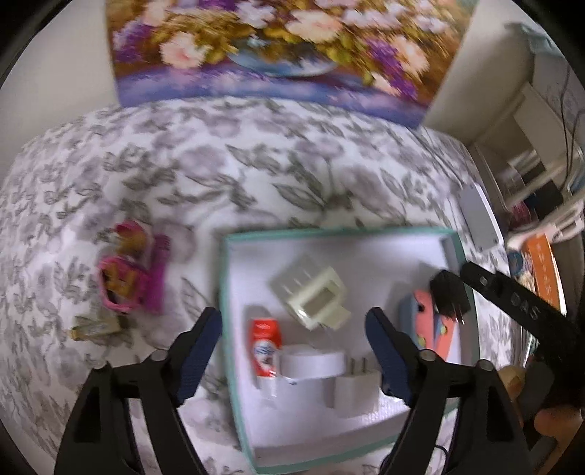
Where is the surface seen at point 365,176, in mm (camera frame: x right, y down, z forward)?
(100, -101, 283)

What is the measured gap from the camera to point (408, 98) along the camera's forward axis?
293 millimetres

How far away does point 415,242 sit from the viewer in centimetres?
25.9

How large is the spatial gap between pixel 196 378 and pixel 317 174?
10.04 inches

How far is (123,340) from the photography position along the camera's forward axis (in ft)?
0.569

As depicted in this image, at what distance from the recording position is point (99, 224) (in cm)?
20.6

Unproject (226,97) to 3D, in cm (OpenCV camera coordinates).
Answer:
(-11.0, -26.1, 30.4)

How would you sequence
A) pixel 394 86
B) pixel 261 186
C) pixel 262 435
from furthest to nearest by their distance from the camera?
pixel 394 86 > pixel 261 186 > pixel 262 435

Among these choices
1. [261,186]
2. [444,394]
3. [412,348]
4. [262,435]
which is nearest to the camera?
[444,394]

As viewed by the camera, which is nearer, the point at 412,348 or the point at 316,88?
the point at 412,348

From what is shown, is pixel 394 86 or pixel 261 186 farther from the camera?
pixel 394 86

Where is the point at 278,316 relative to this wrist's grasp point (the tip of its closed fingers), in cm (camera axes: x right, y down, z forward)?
(-1.2, 2.7, 7.6)

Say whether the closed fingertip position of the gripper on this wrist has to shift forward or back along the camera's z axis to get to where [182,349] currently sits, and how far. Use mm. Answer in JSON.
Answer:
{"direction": "back", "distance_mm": 56}

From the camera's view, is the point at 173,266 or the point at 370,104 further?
the point at 370,104

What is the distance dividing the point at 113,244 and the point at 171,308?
0.110 metres

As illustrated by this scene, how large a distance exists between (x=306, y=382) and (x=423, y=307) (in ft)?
0.477

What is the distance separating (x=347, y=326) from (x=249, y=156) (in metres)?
0.229

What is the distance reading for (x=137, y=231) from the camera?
0.185 metres

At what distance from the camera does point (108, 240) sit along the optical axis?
0.203m

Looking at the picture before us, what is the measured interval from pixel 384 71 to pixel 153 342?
48.8cm

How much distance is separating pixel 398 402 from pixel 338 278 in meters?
0.167

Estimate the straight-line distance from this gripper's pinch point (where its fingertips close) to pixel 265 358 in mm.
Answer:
74

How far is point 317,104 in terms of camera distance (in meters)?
0.326

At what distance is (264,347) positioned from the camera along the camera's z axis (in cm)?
17.7

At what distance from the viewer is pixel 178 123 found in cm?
27.2

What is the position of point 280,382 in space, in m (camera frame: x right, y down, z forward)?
(-0.010, 0.124, 0.186)

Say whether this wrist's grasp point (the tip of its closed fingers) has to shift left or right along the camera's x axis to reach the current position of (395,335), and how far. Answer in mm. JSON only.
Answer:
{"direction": "right", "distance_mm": 45}
